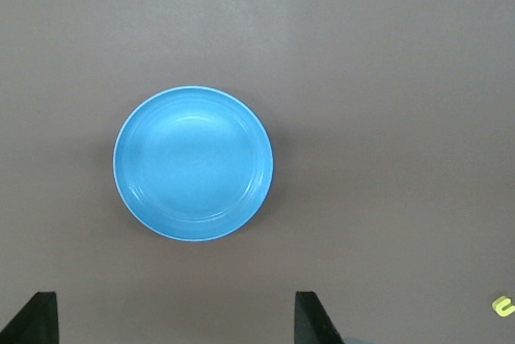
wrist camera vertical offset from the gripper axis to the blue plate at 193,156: Up: 2.0cm
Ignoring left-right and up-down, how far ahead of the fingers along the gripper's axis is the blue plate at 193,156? 35.9cm
